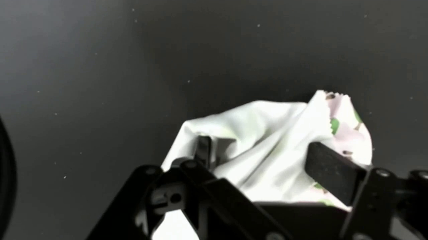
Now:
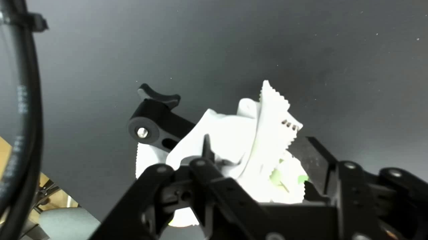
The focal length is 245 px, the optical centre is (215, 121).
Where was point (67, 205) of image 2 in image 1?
out of view
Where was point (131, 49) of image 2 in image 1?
out of view
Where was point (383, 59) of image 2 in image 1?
out of view
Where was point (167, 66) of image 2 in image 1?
out of view
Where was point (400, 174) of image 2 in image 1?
on the gripper
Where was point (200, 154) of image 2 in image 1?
moved
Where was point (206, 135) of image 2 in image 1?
moved
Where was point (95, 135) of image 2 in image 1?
out of view
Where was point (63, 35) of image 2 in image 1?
out of view
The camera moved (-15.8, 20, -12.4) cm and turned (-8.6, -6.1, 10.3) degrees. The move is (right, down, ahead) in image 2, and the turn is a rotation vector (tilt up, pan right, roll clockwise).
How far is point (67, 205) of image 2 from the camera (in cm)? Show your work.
Same point in image 1: out of view, so can't triangulate
Depth ≈ 157.7 cm
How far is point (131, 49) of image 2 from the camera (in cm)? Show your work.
Same point in image 1: out of view, so can't triangulate
Depth ≈ 38.7 cm
